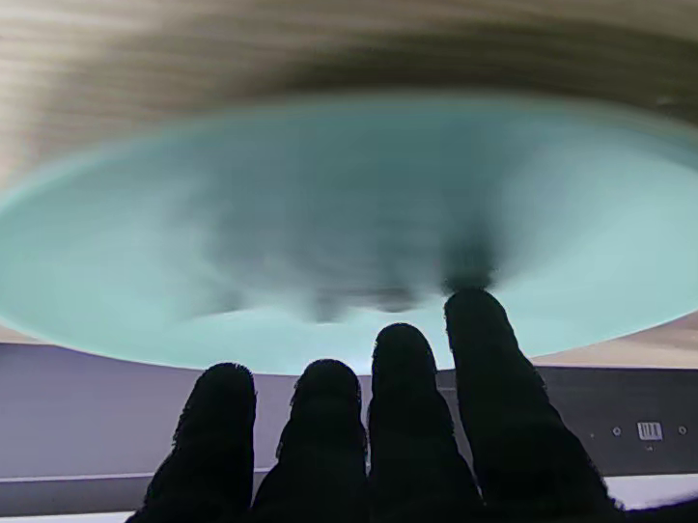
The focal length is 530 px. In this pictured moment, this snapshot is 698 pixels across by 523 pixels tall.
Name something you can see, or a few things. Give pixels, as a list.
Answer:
- teal plate (359,229)

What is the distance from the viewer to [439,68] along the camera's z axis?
0.09 m

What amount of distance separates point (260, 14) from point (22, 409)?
497mm

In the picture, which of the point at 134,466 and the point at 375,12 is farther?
the point at 134,466

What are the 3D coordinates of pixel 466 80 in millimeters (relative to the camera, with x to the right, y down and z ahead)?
(20, -31, 87)

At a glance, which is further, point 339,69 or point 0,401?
point 0,401

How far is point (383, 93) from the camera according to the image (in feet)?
0.30

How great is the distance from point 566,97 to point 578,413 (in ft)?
1.61

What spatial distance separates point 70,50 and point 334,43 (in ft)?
0.14

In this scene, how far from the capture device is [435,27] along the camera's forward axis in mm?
76

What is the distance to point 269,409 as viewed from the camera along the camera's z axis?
0.46 metres

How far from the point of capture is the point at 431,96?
0.295ft

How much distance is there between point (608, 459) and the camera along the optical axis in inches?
19.81

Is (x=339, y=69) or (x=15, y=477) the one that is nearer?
(x=339, y=69)

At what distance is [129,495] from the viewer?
1.508 ft

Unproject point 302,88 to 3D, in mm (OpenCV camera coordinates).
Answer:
(-8, -31, 92)

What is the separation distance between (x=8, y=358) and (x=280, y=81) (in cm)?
48.8

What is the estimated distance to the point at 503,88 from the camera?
0.286ft
